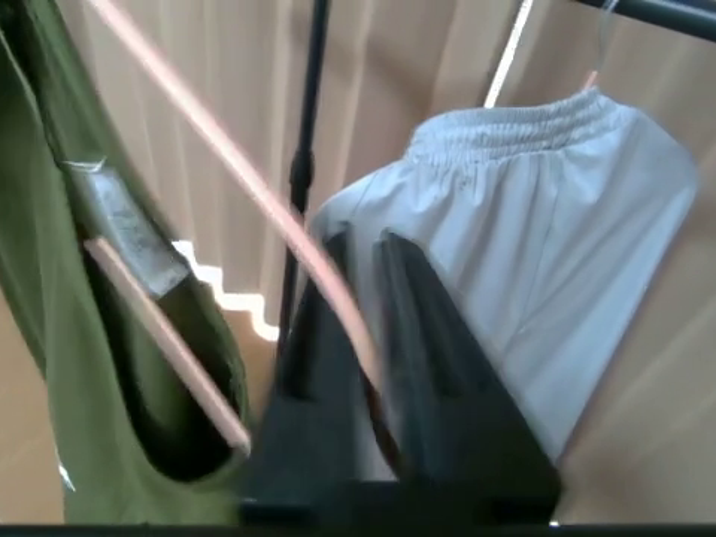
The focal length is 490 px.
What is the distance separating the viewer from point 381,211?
404 millimetres

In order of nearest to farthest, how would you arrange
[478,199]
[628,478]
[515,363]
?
1. [478,199]
2. [515,363]
3. [628,478]

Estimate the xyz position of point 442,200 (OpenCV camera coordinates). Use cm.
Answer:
(7.0, -5.6, 40.7)

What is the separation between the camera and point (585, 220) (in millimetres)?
474

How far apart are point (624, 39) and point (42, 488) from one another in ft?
4.43

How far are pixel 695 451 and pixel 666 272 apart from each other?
34.2cm

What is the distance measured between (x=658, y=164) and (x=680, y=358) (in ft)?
1.20

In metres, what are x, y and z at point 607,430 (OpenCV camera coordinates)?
(0.436, 0.283, 0.872)

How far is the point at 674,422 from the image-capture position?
2.556ft

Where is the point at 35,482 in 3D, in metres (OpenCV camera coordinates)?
(-0.738, 0.490, 1.067)

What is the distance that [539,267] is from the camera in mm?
512

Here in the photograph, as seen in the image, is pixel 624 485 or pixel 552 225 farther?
pixel 624 485

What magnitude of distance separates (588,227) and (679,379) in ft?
1.32

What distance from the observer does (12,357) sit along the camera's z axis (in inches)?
49.63

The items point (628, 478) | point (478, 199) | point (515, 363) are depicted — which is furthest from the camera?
point (628, 478)

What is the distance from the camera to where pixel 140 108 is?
114.5cm

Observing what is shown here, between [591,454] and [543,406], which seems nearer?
[543,406]

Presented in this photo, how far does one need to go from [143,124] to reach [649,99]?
3.533ft

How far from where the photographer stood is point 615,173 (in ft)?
1.48

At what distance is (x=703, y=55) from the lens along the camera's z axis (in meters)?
0.48

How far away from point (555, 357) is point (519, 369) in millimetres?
51

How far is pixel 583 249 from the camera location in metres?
0.50
